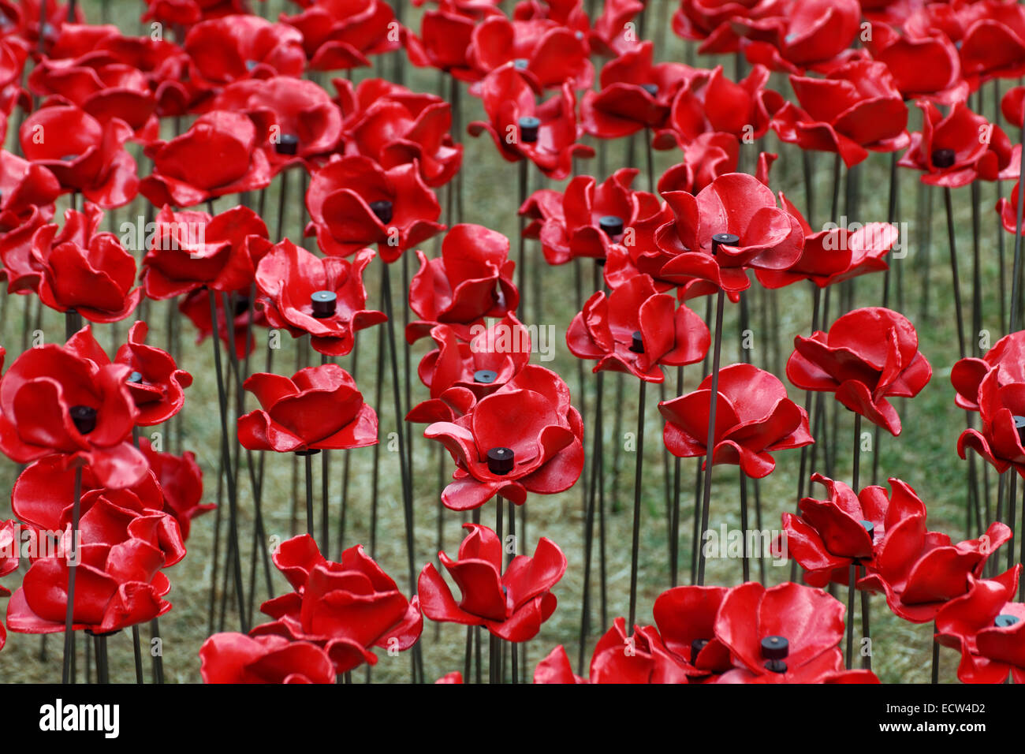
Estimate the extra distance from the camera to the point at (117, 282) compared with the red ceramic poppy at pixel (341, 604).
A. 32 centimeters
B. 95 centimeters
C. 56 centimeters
A
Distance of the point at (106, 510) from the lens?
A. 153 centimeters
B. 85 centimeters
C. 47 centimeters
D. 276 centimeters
A
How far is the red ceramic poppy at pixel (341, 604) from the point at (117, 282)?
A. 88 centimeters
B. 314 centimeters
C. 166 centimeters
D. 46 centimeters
D
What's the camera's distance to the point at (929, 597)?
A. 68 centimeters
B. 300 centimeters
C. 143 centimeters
C
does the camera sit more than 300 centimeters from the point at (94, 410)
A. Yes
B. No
B
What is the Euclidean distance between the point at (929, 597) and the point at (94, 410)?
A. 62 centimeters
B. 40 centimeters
A
